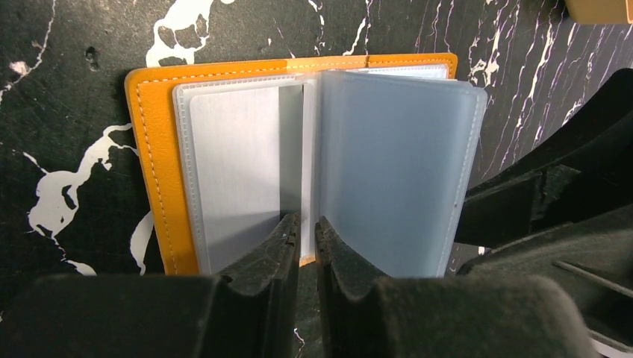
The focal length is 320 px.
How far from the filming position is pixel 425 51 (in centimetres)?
18.0

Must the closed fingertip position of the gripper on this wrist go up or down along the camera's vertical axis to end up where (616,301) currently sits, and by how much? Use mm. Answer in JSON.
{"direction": "down", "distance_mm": 32}

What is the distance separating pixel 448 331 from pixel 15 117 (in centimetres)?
11.0

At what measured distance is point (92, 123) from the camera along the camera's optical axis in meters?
0.094

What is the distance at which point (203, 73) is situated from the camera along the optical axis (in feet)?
0.337

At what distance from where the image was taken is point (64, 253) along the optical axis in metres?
0.101

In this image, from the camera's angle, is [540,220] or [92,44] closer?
[92,44]

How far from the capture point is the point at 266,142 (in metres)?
0.124

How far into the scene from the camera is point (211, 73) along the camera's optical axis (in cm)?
10.5

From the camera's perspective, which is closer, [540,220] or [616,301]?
[616,301]

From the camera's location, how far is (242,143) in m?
0.118

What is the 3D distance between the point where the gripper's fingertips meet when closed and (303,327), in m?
0.082

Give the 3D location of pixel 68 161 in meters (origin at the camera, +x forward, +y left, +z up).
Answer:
(0.094, 0.071, 0.006)

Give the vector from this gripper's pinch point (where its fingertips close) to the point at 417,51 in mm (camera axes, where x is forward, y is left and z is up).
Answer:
(27, -61, 90)

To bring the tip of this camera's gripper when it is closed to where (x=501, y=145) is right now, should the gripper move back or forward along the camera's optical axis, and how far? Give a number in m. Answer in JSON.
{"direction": "forward", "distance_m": 0.143}

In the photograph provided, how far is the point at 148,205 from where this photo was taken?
0.370ft

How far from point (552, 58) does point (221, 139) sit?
34.2cm

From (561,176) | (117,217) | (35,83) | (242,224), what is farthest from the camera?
(561,176)

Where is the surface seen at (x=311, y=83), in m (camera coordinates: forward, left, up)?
(0.130, 0.000, 0.040)

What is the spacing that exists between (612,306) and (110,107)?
0.204 m

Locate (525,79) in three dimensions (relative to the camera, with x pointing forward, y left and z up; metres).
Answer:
(0.280, -0.189, 0.090)

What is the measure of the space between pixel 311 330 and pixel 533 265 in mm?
131

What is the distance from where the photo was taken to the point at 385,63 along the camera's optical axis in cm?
15.2

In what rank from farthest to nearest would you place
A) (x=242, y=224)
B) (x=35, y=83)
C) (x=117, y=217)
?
(x=242, y=224) → (x=117, y=217) → (x=35, y=83)

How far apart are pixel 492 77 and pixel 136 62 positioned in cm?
24.1

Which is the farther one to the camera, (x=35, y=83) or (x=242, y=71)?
(x=242, y=71)
